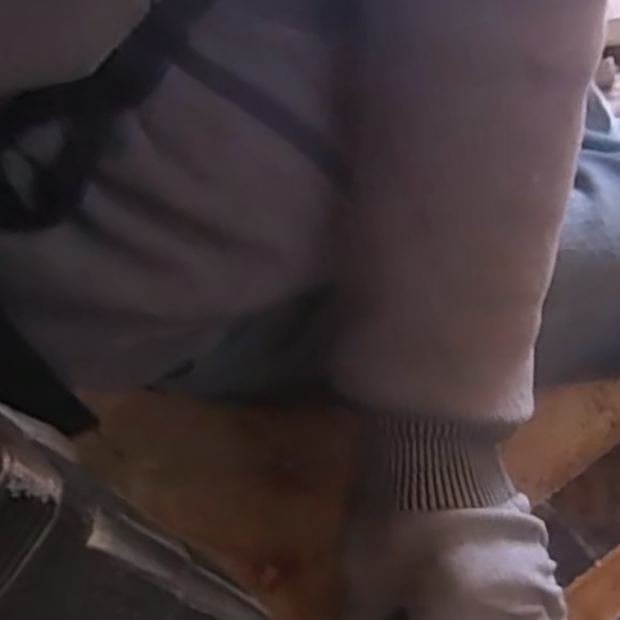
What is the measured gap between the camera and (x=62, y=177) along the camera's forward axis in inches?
14.41

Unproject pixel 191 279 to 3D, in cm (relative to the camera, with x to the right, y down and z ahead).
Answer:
(-4.9, -1.0, 38.5)

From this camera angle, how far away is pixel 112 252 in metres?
0.376

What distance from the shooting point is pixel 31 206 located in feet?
1.198

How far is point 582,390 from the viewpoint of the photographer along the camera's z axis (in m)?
0.490

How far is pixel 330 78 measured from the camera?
38.1 cm

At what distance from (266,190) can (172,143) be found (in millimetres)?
41

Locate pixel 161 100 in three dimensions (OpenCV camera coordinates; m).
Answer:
(-0.057, -0.082, 0.377)

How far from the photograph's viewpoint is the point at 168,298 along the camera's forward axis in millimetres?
387

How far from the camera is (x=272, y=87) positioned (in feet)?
1.262

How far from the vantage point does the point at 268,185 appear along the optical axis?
1.259 feet

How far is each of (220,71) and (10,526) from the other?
0.242m

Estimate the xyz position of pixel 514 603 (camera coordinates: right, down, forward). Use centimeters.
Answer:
(8.7, 12.6, 32.1)

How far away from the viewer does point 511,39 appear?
12.23 inches
